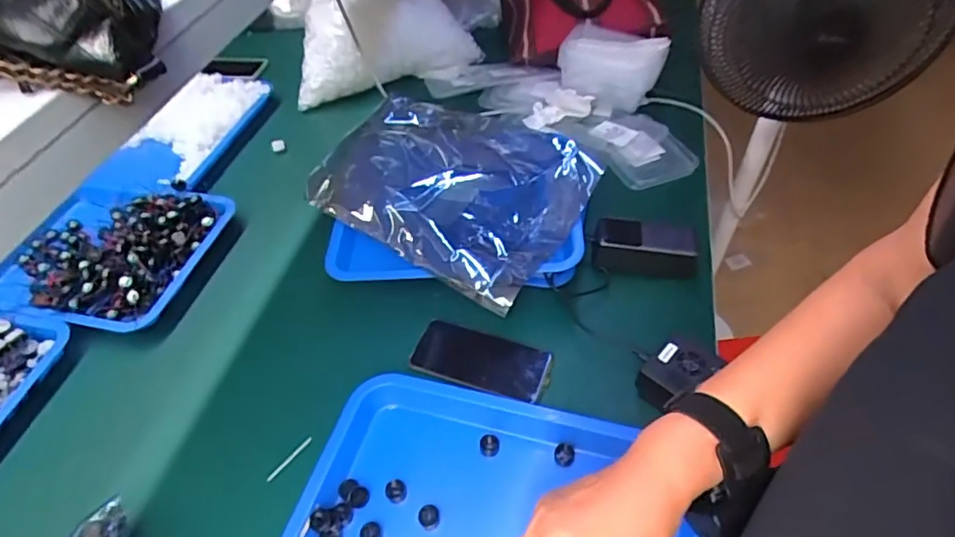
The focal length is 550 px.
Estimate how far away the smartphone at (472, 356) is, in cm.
66.5
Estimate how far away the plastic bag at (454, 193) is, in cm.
72.5
